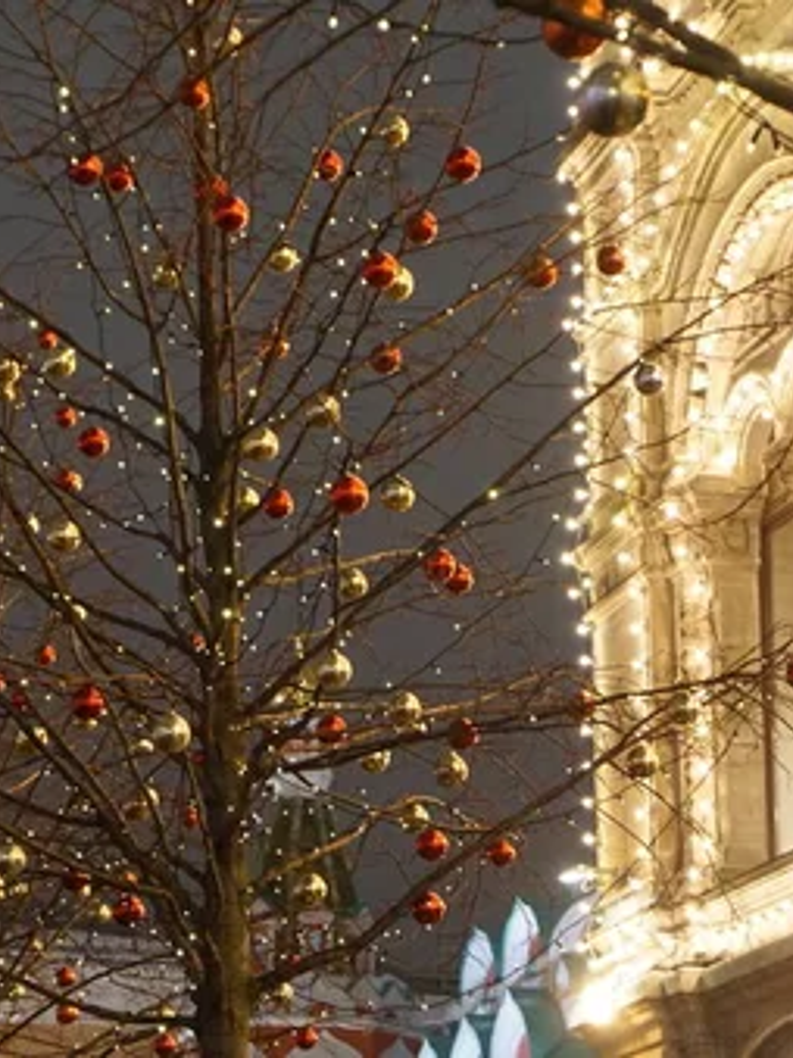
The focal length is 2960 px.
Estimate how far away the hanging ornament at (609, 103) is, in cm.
666.4
